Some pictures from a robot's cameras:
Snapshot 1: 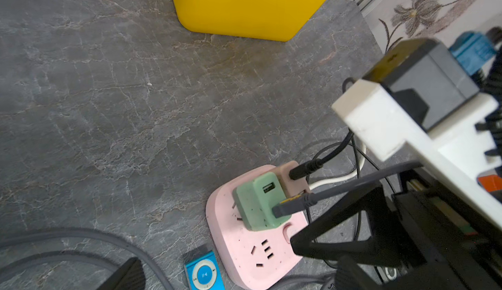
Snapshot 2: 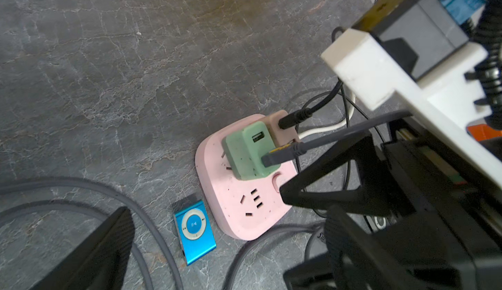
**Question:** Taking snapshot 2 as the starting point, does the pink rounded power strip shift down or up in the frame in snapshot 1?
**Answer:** down

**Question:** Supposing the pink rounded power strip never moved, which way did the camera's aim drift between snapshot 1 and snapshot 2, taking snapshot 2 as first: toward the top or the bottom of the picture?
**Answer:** the top

